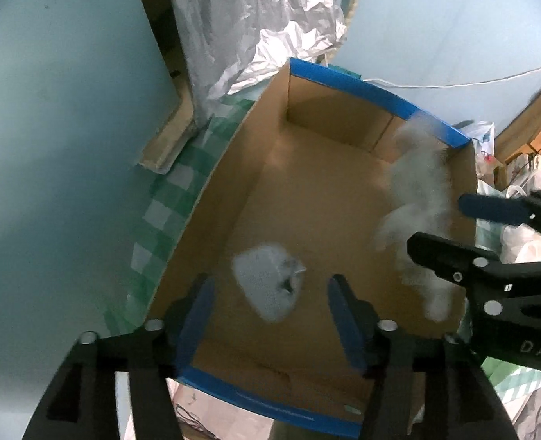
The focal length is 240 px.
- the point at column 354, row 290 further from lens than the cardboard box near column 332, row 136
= No
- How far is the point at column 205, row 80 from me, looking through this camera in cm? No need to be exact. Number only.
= 26
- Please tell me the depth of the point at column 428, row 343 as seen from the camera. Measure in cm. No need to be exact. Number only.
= 7
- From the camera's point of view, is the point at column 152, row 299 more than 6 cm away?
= Yes
